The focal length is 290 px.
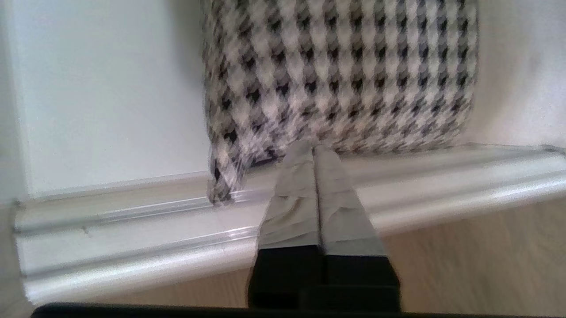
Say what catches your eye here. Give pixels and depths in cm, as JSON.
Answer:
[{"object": "track", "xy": [132, 229], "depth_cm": 28.9}]

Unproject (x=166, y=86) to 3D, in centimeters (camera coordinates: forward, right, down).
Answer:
(29.6, -12.1, -7.9)

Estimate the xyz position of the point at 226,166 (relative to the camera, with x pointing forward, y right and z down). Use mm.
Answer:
(208, -41, 3)

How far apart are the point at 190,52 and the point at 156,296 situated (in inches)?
11.35

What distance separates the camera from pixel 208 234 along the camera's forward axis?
310mm

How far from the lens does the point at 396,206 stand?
0.383 meters

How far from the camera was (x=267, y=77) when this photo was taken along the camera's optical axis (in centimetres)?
19.8

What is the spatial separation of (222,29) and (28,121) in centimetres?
19.8

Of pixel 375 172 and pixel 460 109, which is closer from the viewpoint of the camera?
pixel 460 109

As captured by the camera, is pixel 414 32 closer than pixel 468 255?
Yes

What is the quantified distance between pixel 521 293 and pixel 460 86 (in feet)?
1.690

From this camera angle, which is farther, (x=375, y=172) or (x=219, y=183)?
(x=375, y=172)

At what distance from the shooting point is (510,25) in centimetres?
24.6

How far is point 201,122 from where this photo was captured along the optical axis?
0.305 meters

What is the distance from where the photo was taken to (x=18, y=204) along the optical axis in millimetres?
250

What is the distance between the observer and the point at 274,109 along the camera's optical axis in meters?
0.202

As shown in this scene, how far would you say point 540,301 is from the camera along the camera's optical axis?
54.8 centimetres

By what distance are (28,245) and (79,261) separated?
4.5cm
